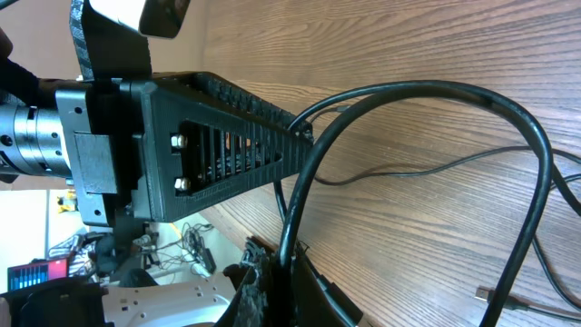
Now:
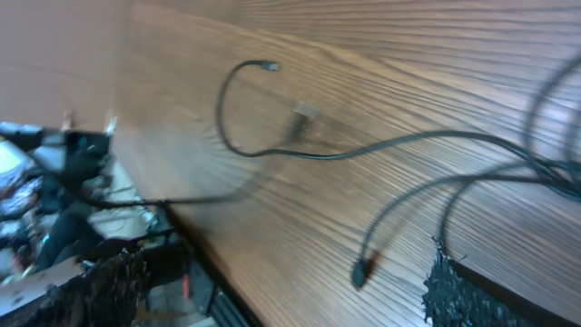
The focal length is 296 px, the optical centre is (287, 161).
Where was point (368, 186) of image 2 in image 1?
[447, 190]
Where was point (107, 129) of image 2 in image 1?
hidden
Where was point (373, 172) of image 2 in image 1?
[449, 179]
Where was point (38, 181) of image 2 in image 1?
[91, 246]
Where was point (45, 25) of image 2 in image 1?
hidden
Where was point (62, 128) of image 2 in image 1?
hidden
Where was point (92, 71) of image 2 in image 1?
hidden
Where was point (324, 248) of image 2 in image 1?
[417, 245]
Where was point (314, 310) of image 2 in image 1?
[417, 299]
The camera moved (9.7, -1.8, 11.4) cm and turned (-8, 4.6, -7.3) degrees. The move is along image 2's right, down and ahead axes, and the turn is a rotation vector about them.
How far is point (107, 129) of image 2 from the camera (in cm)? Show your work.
Match in image 1: hidden, so can't triangulate
Depth by eye ≈ 86.7 cm
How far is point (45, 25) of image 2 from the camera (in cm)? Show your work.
Match in image 1: hidden, so can't triangulate
Depth by eye ≈ 68.7 cm
